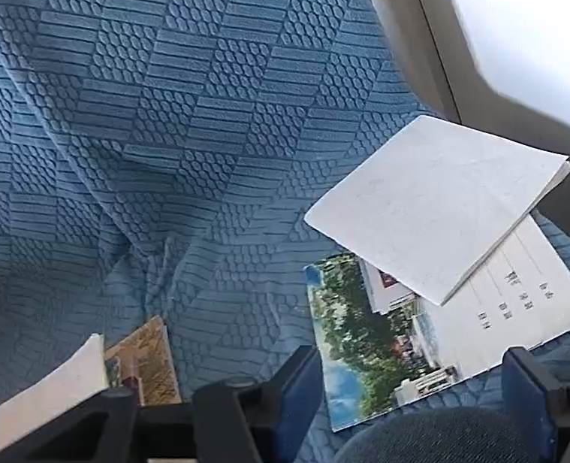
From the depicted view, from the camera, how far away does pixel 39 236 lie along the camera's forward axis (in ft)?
2.131

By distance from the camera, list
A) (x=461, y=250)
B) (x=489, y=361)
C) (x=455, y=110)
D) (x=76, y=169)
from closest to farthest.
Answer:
1. (x=489, y=361)
2. (x=461, y=250)
3. (x=76, y=169)
4. (x=455, y=110)

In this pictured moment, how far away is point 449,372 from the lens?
1.147 ft

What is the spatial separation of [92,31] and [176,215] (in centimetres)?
22.3

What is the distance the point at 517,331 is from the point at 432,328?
0.063 metres

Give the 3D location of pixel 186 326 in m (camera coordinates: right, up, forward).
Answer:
(-0.096, -0.089, 0.523)

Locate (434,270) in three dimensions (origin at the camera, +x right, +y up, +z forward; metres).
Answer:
(0.114, -0.030, 0.417)

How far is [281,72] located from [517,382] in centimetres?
49.9

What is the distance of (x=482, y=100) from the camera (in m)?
0.649

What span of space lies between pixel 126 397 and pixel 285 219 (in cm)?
46.6

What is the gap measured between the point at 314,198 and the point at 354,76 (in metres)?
0.139

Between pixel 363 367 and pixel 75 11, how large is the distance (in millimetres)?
423

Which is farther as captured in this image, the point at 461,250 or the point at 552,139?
the point at 552,139

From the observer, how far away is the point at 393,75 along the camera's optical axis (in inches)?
22.53

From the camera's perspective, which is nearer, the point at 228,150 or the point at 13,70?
the point at 13,70

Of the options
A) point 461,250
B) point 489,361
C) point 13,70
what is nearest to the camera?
point 489,361

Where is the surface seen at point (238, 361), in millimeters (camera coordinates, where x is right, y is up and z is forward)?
(-41, -107, 461)

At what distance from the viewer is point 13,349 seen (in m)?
0.654

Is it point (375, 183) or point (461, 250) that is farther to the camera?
point (375, 183)

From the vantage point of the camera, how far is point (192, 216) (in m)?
0.626

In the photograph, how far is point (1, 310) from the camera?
27.27 inches

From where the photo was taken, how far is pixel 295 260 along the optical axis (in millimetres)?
509

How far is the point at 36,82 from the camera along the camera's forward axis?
0.513m
